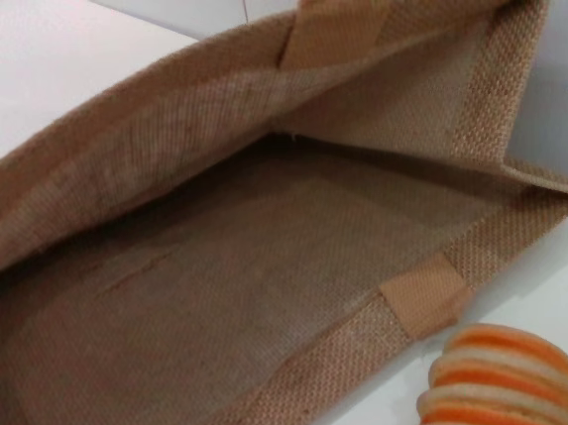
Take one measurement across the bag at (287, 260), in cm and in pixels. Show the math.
Real size ≈ 13.9 cm
Edges: (171, 55), (357, 384)
Size in the image = sqrt((357 - 171)^2 + (384 - 55)^2) = 378 px
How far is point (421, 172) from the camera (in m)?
0.317
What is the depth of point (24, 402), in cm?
24.5
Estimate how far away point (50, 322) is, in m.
0.274
